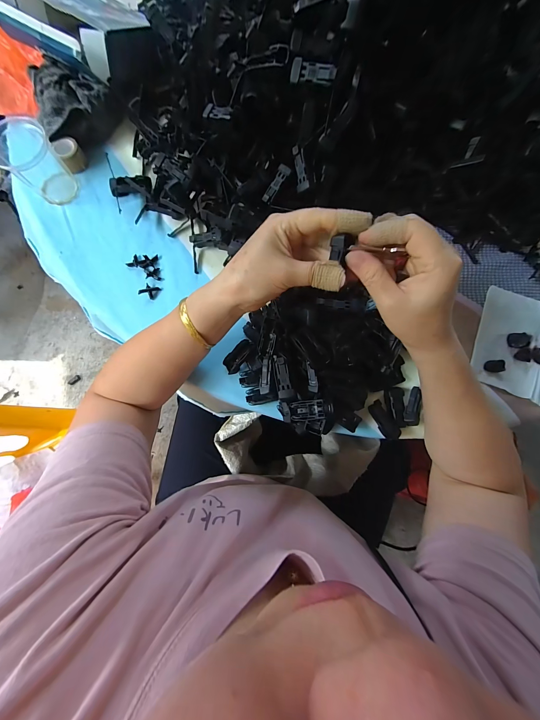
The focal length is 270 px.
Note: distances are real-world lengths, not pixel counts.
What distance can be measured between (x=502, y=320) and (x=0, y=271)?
1880mm

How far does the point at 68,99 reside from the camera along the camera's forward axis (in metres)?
0.381

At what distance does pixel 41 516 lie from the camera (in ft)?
0.615

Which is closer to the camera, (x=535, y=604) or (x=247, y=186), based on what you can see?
(x=535, y=604)

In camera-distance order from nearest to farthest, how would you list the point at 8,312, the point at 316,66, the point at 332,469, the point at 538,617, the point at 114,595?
the point at 114,595 → the point at 538,617 → the point at 316,66 → the point at 332,469 → the point at 8,312

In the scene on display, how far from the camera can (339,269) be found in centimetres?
21.9

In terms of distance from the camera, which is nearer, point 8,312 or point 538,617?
point 538,617

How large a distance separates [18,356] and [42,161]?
117.4 cm

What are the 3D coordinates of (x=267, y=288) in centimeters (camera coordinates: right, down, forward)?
(-0.2, -5.9, 22.5)

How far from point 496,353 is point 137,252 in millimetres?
495

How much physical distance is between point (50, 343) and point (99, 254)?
3.687 feet

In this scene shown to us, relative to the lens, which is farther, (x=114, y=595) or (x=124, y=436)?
(x=124, y=436)

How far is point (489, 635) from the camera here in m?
0.186

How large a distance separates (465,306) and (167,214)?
432 mm

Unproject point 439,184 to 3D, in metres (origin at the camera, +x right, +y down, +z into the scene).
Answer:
(0.206, -0.213, 0.330)

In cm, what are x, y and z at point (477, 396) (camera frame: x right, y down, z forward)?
(19.4, 3.4, 25.4)

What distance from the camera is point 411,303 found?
0.209 metres

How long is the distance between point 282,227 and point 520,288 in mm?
369

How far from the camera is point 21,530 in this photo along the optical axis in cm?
18.0

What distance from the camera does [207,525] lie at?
245mm

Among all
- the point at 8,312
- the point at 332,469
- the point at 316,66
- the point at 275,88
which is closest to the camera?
the point at 316,66

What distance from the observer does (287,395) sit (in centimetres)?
29.8

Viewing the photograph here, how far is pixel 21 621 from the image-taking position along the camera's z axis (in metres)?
0.143
